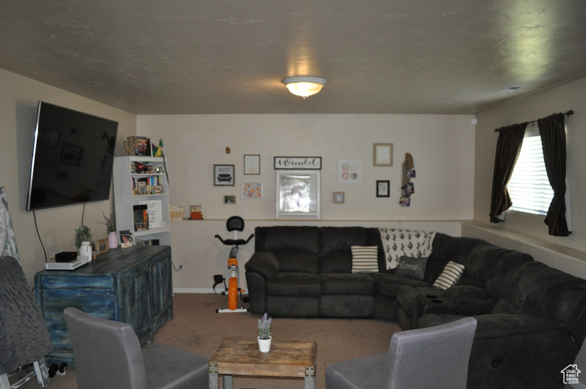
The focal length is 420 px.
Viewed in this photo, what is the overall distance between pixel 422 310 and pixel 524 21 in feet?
8.07

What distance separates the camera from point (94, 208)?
4.92 m

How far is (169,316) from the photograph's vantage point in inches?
194

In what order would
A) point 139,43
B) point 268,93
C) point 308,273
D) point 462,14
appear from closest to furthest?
point 462,14
point 139,43
point 268,93
point 308,273

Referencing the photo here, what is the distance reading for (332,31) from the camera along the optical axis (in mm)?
2518

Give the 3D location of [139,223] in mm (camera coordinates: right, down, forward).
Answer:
(-1922, 369, 5297)

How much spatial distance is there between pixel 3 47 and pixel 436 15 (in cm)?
276

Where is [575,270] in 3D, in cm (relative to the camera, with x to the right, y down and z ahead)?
(237, 63, 354)

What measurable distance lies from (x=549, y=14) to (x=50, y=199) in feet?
13.3

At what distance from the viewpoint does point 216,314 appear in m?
5.18

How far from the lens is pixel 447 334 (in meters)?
2.28

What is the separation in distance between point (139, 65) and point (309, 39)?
1452mm

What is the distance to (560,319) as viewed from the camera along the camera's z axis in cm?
311

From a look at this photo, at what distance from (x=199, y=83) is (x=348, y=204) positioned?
3102mm

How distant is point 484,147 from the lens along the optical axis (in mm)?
5875

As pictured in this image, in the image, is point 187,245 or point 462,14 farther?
point 187,245

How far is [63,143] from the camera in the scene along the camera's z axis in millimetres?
3930

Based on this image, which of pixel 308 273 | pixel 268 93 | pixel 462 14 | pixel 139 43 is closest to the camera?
pixel 462 14

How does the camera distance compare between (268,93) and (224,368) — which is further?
(268,93)

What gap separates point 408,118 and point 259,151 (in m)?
2.24

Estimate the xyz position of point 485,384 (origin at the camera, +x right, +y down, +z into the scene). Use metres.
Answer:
(1.37, 1.35, 3.01)

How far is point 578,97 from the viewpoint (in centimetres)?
388

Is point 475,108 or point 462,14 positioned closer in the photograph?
point 462,14
